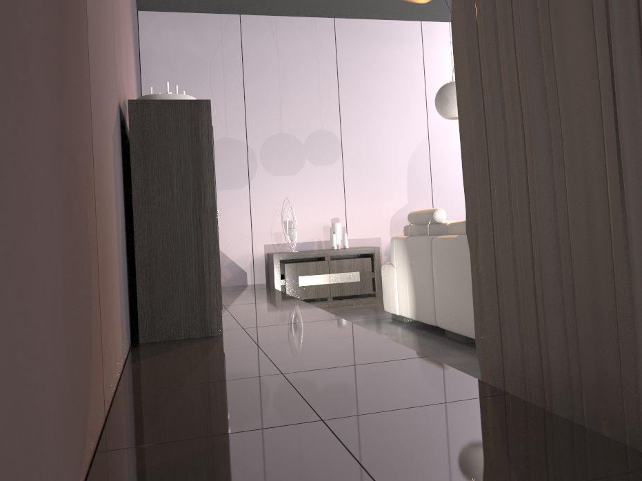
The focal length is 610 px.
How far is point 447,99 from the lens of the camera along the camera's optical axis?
4580 millimetres

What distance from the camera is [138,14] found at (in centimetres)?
591

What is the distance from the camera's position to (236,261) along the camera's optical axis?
20.1 ft

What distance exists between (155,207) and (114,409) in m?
1.22

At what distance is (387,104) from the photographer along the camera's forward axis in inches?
257

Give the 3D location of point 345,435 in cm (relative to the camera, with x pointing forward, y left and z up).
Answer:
(134, -5, -42)

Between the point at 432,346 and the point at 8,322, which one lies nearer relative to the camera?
the point at 8,322

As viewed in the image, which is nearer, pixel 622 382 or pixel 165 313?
pixel 622 382

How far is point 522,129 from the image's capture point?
171 centimetres

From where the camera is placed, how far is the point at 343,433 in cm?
135

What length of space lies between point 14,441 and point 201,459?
608 millimetres

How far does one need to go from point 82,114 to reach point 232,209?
4735 millimetres

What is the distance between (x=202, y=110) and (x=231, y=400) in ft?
4.97

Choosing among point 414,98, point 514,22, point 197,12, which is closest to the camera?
point 514,22

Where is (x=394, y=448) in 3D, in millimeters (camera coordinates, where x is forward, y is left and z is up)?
(1243, -148, -417)

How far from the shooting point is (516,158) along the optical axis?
1.73 m

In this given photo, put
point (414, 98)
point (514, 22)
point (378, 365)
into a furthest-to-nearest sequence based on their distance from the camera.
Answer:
point (414, 98), point (378, 365), point (514, 22)

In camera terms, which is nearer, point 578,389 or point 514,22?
point 578,389

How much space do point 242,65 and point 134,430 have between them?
17.1 feet

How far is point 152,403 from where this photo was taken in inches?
67.1

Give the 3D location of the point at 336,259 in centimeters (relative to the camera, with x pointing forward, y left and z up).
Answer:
(608, -16, -19)

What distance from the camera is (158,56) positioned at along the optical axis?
5.95m

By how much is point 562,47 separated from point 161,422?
4.46ft
